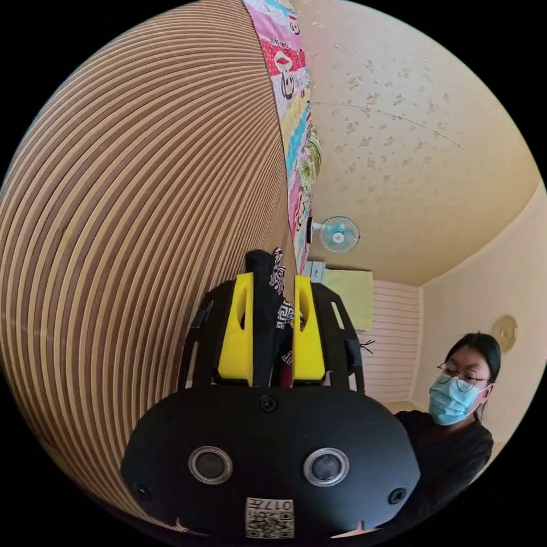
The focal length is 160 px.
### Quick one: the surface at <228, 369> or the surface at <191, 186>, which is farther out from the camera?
The surface at <191, 186>

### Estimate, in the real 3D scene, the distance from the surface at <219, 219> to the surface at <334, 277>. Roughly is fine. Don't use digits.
Two hundred fifty-three centimetres

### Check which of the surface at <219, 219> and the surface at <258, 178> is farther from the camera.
The surface at <258, 178>

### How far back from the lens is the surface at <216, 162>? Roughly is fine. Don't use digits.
Twelve centimetres

